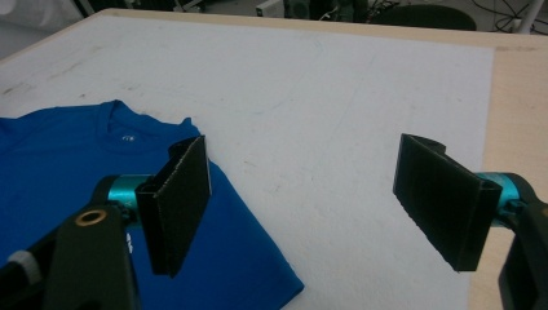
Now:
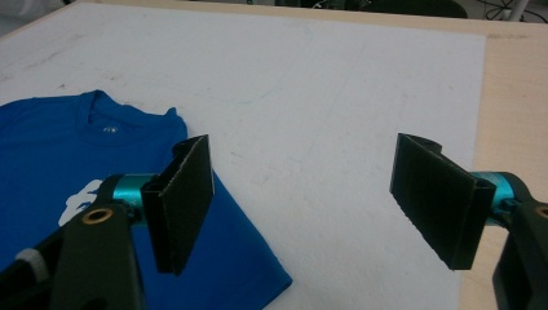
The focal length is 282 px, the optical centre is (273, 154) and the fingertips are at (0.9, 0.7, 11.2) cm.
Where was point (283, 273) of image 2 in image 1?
[295, 279]
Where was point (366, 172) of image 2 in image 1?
[375, 182]
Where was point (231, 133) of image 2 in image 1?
[244, 143]
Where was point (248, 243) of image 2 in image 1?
[261, 249]
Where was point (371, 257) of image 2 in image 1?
[381, 265]
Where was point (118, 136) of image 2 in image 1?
[136, 144]
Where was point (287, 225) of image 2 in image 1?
[299, 232]
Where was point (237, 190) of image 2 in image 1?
[250, 198]
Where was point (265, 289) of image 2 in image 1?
[276, 295]
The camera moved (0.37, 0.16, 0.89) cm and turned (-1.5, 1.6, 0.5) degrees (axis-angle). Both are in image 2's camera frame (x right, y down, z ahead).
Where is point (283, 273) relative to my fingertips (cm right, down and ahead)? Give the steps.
Same point in image 1: (295, 279)
Lens distortion: small
Without the rotation = (295, 279) rotated by (1.5, -1.6, -0.5) degrees = (288, 270)
Shift in x = 288 − 283 = 5 px, too small to triangulate
Depth ≈ 17.4 cm
Right of the camera = (x − centre x) × depth ÷ focal length = (283 − 273) × 17.4 ÷ 282 = 0.6 cm
Down from the camera = (y − centre y) × depth ÷ focal length = (273 − 154) × 17.4 ÷ 282 = 7.3 cm
From the fingertips = (right, down, depth) − fingertips = (0.6, 7.3, 17.4) − (0.9, 0.7, 11.2) = (-0.3, 6.6, 6.2) cm
Is that point where the fingertips would close? no
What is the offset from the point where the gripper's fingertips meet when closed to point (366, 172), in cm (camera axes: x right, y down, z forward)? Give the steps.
Same point in image 1: (375, 182)
Lens distortion: small
Without the rotation = (375, 182) rotated by (1.5, -1.6, -0.5) degrees = (366, 173)
Shift in y = 173 − 172 = 1 px, too small to triangulate
Depth ≈ 22.1 cm
Right of the camera = (x − centre x) × depth ÷ focal length = (366 − 273) × 22.1 ÷ 282 = 7.3 cm
Down from the camera = (y − centre y) × depth ÷ focal length = (172 − 154) × 22.1 ÷ 282 = 1.4 cm
From the fingertips = (right, down, depth) − fingertips = (7.3, 1.4, 22.1) − (0.9, 0.7, 11.2) = (6.4, 0.7, 10.9) cm
Is that point where the fingertips would close? no
